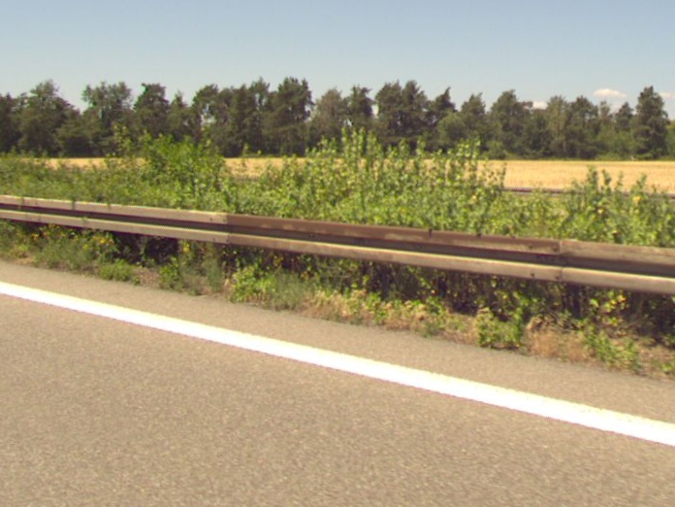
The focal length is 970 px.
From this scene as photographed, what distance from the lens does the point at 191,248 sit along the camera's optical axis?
11.8m

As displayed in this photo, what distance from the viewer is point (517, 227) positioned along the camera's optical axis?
753 cm

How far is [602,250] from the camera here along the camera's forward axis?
657 cm

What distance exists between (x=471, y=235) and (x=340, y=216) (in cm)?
182

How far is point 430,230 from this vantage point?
8.88 m

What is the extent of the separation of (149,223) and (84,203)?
1.50 meters

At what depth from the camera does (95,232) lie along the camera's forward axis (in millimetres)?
12045

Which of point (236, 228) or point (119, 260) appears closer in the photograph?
point (236, 228)

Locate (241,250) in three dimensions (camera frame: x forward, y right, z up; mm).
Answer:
(10806, -1008, 51)

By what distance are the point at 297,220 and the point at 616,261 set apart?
3.51 m

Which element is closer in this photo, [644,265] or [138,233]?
[644,265]

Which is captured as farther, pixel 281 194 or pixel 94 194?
pixel 94 194

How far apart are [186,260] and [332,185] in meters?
2.51

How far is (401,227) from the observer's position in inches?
327

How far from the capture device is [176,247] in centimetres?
1162

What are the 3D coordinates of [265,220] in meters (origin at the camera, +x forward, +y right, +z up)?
(9.20, -0.65, 0.30)

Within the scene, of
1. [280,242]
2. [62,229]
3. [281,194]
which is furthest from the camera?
[62,229]

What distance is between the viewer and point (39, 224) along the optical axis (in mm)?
13006

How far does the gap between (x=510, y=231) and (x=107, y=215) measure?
18.6 ft

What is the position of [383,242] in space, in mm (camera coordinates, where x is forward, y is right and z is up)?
(8232, 407, 94)

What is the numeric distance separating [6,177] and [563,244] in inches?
432

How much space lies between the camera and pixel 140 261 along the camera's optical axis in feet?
40.2

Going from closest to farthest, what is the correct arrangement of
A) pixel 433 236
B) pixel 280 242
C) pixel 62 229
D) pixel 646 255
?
pixel 646 255 < pixel 433 236 < pixel 280 242 < pixel 62 229
